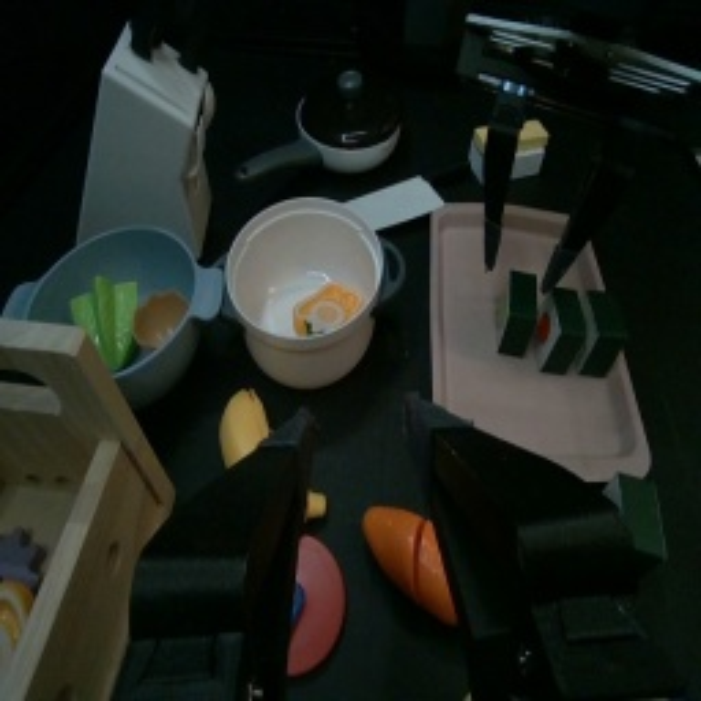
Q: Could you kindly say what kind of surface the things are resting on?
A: They are resting on a dark, nearly black surface.
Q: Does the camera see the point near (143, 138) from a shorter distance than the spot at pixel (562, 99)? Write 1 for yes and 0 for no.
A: 0
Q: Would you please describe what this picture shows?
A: A dim view past black gripper jaws shows what look like toy kitchen items, including a blue bowl, a pale pot, a lidded pan, a pink tray with green blocks, a wooden carrier and some toy food.
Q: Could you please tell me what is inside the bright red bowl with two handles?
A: The two-handled bowl is blue, not red.
